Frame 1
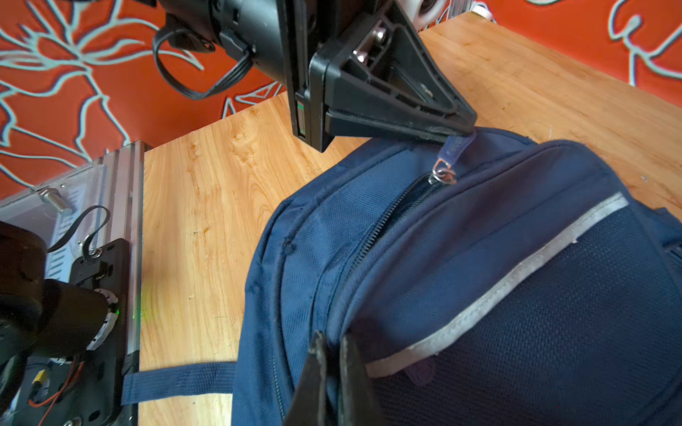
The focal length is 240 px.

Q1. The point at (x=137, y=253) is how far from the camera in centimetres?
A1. roughly 32.2 cm

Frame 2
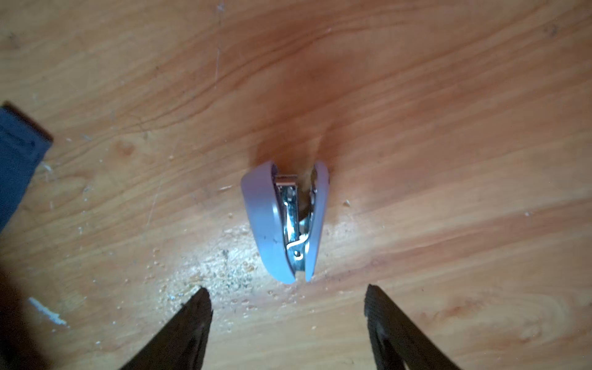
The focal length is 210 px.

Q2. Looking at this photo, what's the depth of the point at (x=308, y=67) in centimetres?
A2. roughly 10.2 cm

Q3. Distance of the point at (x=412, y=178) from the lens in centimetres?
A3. roughly 11.9 cm

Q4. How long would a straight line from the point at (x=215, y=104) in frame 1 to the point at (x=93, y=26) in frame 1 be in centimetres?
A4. roughly 18.0 cm

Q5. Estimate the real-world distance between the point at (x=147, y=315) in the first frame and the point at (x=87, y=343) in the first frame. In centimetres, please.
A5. roughly 5.2 cm

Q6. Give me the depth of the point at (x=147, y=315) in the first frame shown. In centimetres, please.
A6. roughly 27.3 cm

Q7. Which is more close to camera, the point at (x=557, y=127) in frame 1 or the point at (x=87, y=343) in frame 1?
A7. the point at (x=87, y=343) in frame 1

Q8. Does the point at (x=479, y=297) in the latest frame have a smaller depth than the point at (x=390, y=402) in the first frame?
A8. no

